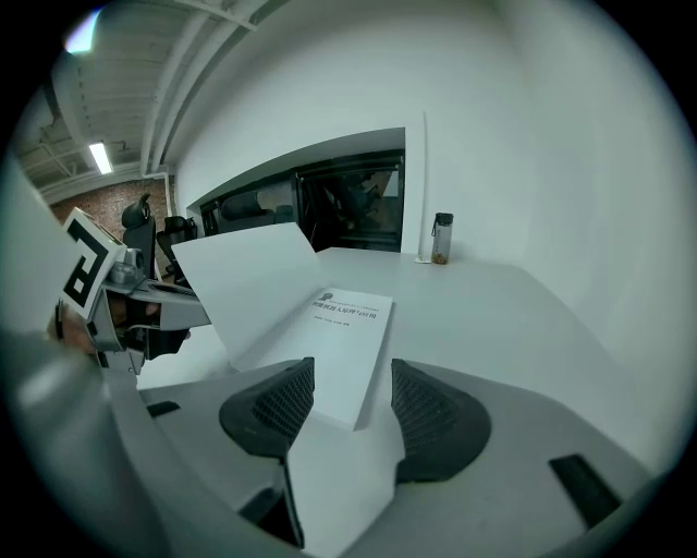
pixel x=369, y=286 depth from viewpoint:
439 mm
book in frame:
yes
